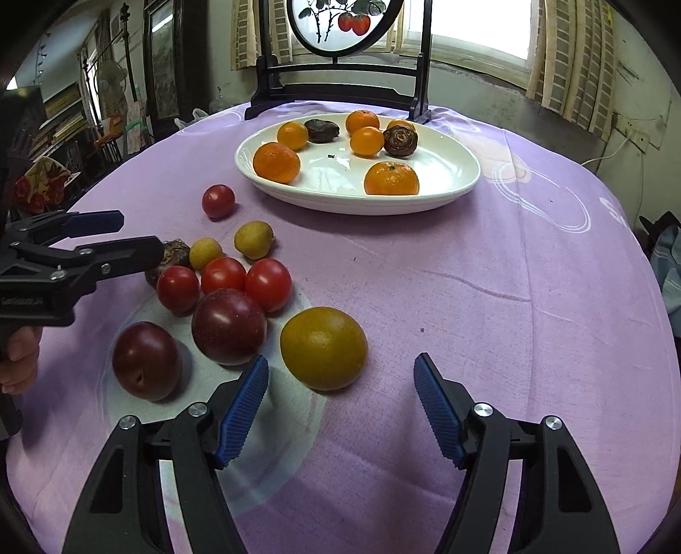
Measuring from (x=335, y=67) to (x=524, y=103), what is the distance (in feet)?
2.540

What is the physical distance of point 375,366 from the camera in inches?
5.13

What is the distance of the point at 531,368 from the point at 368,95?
19.21 inches

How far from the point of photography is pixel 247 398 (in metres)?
0.088

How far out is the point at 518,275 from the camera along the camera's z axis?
0.169m

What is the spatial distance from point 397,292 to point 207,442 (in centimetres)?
13.1

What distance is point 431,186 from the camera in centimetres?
23.3

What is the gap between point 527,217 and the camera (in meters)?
0.213

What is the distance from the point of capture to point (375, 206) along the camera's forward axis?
168 millimetres

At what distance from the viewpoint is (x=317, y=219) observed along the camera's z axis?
0.205 metres

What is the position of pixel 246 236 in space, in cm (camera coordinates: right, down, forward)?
(-6.2, -3.5, 16.2)

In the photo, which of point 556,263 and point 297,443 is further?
point 556,263

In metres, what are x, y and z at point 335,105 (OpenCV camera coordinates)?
(-0.014, -0.385, 0.448)

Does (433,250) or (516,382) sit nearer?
(516,382)

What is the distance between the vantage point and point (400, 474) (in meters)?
0.095

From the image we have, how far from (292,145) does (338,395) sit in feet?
0.895

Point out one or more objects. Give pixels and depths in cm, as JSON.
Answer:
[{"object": "lone red tomato", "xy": [218, 201], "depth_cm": 19.5}, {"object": "white oval plate", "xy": [442, 170], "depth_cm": 25.4}, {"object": "yellow-green tomato", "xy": [323, 349], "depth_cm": 10.4}]
